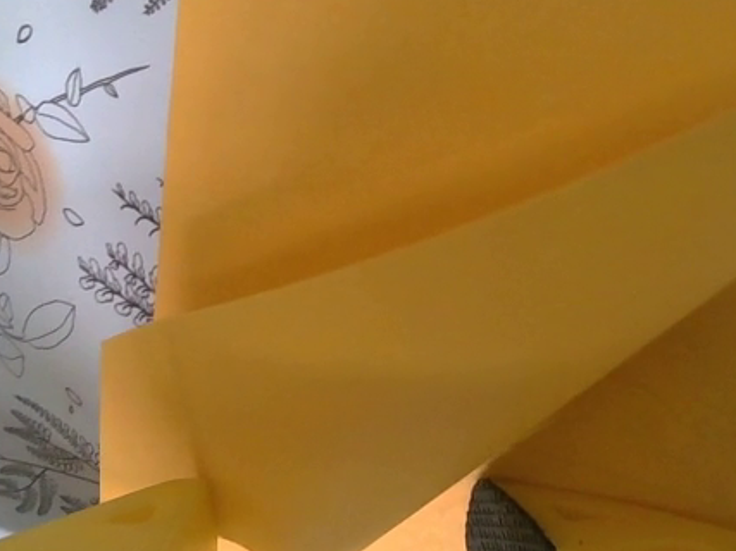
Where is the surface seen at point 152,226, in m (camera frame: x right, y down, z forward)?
(-0.033, -0.008, 0.104)

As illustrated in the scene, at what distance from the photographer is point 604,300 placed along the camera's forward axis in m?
0.070

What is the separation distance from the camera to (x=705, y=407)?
0.239ft

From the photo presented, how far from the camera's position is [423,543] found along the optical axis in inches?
3.98

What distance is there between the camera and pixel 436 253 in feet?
0.244

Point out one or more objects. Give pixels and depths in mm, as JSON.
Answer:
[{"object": "paper", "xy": [485, 217], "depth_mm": 72}]

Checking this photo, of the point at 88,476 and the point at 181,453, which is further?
the point at 88,476

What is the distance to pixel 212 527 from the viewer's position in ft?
0.303

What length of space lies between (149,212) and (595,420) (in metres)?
0.070

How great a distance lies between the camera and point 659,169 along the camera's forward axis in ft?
0.208

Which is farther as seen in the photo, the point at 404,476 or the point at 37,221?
the point at 37,221

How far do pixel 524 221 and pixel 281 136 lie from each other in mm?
33

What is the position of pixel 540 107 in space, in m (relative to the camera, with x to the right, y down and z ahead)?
(0.018, -0.017, 0.068)

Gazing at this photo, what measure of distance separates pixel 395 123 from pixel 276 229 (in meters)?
0.024

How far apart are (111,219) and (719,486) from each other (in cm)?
9.2

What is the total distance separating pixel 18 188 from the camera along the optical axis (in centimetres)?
11.6

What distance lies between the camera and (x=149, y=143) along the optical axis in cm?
9.7

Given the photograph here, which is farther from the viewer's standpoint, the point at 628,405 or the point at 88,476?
the point at 88,476
